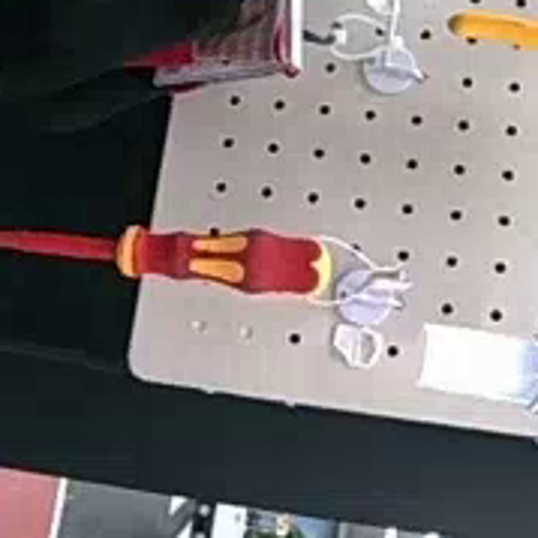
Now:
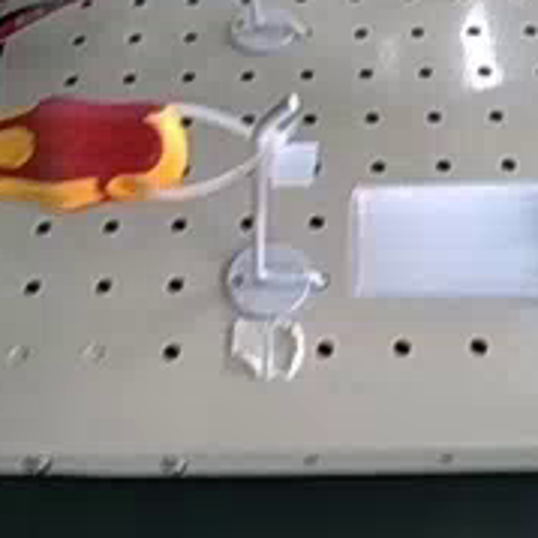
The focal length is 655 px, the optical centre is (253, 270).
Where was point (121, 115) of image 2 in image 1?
[297, 256]
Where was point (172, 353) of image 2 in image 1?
[296, 339]
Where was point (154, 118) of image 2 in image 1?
[316, 264]
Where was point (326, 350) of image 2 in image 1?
[393, 352]
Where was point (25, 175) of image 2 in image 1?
[238, 286]
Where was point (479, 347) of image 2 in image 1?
hidden
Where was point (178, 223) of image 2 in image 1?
hidden
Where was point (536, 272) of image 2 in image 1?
[516, 397]
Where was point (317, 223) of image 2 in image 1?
[402, 254]
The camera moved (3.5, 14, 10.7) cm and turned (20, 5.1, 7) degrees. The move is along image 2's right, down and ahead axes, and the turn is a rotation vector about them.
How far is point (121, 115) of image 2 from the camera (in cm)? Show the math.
Match in image 1: (297, 256)
Lens distortion: small
With the camera's turn undone = (297, 256) rotated by (-20, -5.1, -7) degrees = (251, 490)
Parallax in y = 490 - 115 = 375 px
Pixels from centre = 490 - 270 = 220 px
Depth = (focal length × move down - pixels from centre × move ahead) / parallax = (655 × 14 - 220 × 10.7) / 375 = (9170 - 2354) / 375 = 6816 / 375 = 18.2 cm
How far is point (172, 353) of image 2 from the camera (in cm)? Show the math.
Match in image 1: (296, 339)
Lens distortion: small
With the camera's turn undone = (296, 339) rotated by (-20, -5.1, -7) degrees = (263, 586)
Parallax in y = 586 - 353 = 233 px
Pixels from centre = 586 - 270 = 316 px
Depth = (focal length × move down - pixels from centre × move ahead) / parallax = (655 × 14 - 316 × 10.7) / 233 = (9170 - 3381.2) / 233 = 5788.8 / 233 = 24.8 cm
